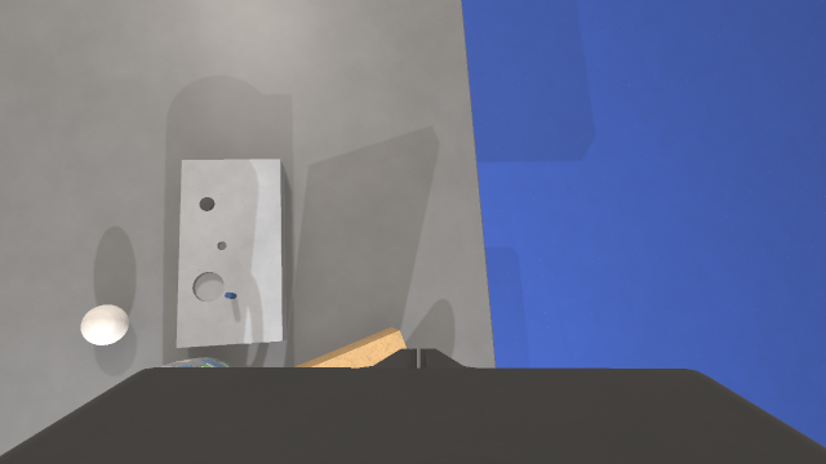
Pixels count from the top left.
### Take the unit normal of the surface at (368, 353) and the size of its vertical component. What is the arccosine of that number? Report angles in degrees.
1°

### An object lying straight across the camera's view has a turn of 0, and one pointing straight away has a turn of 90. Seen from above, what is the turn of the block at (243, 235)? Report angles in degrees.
86°

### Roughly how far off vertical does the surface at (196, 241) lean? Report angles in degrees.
90°

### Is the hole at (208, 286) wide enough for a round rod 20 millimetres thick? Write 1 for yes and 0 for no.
1

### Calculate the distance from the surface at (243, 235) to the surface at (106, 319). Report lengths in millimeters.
159 millimetres

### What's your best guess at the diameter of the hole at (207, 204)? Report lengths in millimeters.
17 millimetres

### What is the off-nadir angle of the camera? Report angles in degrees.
13°

